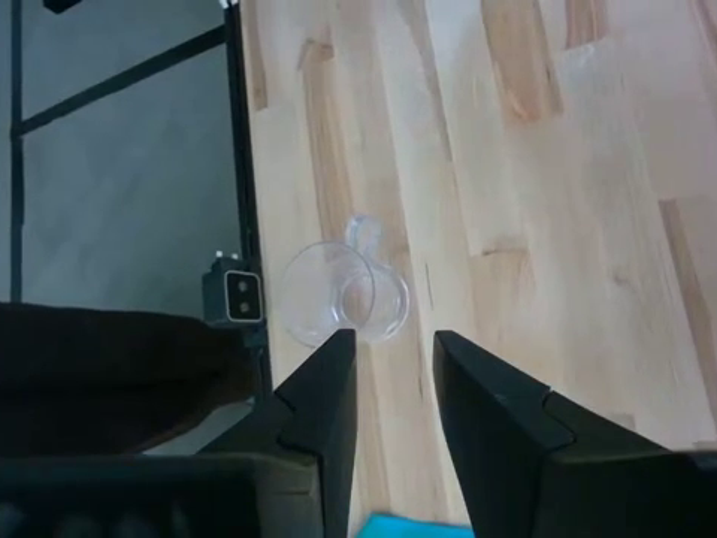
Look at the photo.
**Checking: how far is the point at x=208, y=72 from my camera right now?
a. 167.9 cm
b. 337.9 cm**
a. 167.9 cm

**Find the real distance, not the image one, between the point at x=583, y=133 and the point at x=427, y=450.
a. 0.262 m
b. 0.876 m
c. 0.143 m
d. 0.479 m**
a. 0.262 m

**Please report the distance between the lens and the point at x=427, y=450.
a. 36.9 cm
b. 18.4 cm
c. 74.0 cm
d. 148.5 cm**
a. 36.9 cm

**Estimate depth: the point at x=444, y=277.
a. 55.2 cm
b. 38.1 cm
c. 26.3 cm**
b. 38.1 cm

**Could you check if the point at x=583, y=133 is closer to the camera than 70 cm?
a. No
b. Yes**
b. Yes

